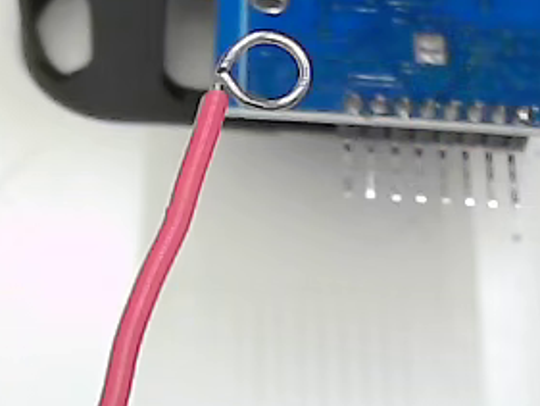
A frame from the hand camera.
Question: How far away from the viewer does point [435, 276] sit? Answer in cm. Roughly is fine. Leave out the unit.
Answer: 35

Question: Find the real distance, not the image one, between point [260, 322] and point [477, 295]. Answer in cm. Roughly is fine. Leave out the unit.
Answer: 6

Question: which of point [375, 6] and point [477, 295] does the camera see from farther away
Answer: point [477, 295]

Question: In this picture, how far from the camera is point [477, 372]? Answer in cm. Roughly is fine. Leave out the unit.
Answer: 34

